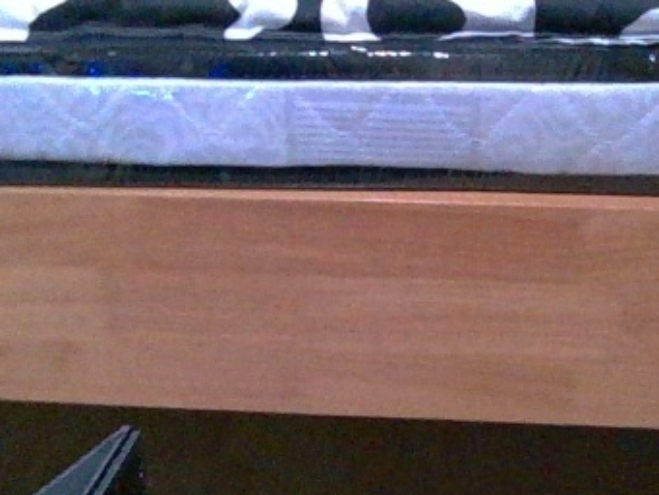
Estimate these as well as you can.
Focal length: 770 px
how far away is point <565, 262> from the camera in this shot
(1) 64.0 cm
(2) 44.0 cm
2
Say the depth of point <288, 327>.
(1) 27.0 cm
(2) 15.1 cm
(3) 48.1 cm
3
Point <464, 231> to point <186, 165>, how far?
(1) 70.7 cm
(2) 16.7 cm
(3) 34.3 cm
(4) 8.1 cm
2
i need the depth for point <186, 165>
(1) 46.1 cm
(2) 81.4 cm
1
please estimate depth for point <569, 368>
(1) 26.8 cm
(2) 47.1 cm
2
Estimate the real-world distance between point <569, 368> and point <426, 333>.
(1) 5.7 cm
(2) 9.4 cm
(3) 15.2 cm
2
distance camera point <426, 333>
(1) 47.1 cm
(2) 26.9 cm
(3) 82.6 cm
1
